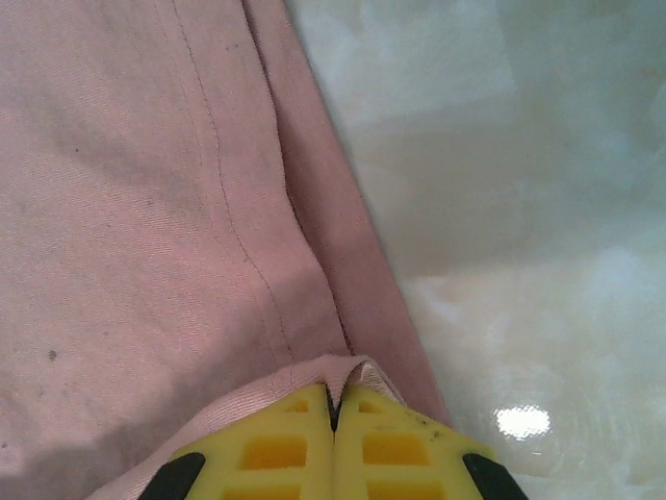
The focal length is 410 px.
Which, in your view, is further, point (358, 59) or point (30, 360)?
point (30, 360)

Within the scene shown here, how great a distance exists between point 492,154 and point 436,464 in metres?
0.083

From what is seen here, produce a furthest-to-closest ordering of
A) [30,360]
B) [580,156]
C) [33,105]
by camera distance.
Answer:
[30,360]
[33,105]
[580,156]

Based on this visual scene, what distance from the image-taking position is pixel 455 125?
11.2cm

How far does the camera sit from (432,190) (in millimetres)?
117

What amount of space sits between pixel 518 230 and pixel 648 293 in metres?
0.039

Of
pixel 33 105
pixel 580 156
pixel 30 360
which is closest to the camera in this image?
pixel 580 156

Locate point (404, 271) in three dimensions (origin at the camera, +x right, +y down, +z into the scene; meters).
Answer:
(0.021, 0.005, 0.123)

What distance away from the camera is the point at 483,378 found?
0.413ft

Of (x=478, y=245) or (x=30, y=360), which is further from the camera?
(x=30, y=360)

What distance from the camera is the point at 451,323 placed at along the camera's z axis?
0.407 feet

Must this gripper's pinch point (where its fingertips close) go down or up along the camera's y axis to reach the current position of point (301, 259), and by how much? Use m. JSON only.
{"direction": "up", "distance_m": 0.034}

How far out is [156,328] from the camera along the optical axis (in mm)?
143

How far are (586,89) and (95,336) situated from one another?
0.174m

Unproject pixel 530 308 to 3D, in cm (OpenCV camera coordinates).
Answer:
(5.8, 1.6, 11.9)

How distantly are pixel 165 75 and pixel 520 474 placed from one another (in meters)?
0.167

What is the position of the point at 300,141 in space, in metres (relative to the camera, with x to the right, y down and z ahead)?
(-0.010, -0.033, 0.120)

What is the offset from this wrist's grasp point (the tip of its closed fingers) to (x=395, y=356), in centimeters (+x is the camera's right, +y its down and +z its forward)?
(1.9, -0.4, 3.3)

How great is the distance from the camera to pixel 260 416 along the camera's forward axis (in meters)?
0.076

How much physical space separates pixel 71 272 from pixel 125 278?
2.2 centimetres

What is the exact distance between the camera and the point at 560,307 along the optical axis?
117mm

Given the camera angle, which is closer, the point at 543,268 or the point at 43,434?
the point at 543,268

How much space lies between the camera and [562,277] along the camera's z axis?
0.116m

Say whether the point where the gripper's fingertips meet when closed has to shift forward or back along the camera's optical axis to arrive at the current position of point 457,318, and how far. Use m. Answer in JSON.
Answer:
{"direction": "forward", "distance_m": 0.030}

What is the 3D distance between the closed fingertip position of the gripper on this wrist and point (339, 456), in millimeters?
31

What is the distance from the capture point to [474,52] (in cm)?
10.8

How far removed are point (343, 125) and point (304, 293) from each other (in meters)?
0.051
